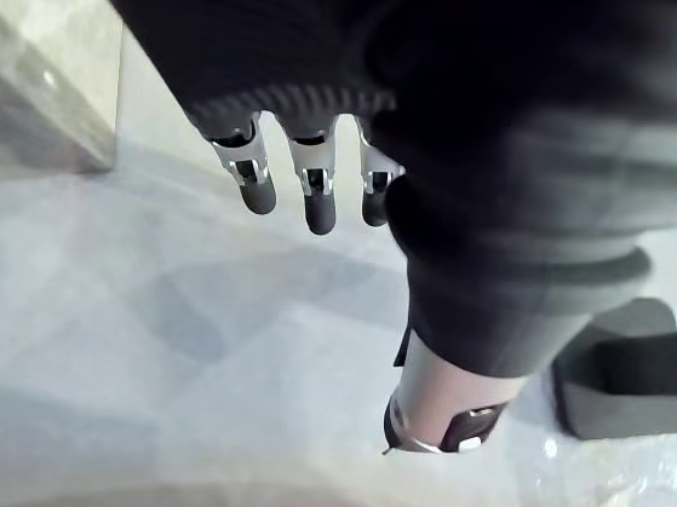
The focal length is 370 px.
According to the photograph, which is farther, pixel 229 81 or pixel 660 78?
pixel 229 81

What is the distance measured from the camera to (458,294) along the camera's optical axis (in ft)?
0.212

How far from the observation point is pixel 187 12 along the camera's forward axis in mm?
66

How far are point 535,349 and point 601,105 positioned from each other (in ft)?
0.143

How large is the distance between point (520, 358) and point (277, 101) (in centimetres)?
7.3

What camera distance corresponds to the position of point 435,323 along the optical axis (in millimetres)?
72

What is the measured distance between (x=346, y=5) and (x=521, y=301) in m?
0.054

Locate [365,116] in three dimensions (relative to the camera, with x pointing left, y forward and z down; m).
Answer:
(-0.006, 0.078, -0.028)

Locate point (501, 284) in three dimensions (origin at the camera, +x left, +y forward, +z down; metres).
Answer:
(-0.028, 0.060, 0.005)

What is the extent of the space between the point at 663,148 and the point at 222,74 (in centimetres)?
7.4

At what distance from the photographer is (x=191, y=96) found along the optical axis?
0.281ft

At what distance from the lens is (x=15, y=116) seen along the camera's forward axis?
168 mm

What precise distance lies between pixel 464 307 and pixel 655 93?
40mm

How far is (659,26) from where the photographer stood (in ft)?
0.122

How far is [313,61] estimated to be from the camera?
0.226ft

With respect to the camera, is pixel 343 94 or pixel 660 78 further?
pixel 343 94

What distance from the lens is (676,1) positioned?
0.117 ft

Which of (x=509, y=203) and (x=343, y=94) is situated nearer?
(x=509, y=203)

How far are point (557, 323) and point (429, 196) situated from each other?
3.1 centimetres

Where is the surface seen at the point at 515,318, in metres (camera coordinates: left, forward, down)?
(-0.031, 0.063, 0.012)

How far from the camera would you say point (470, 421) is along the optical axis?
0.088m
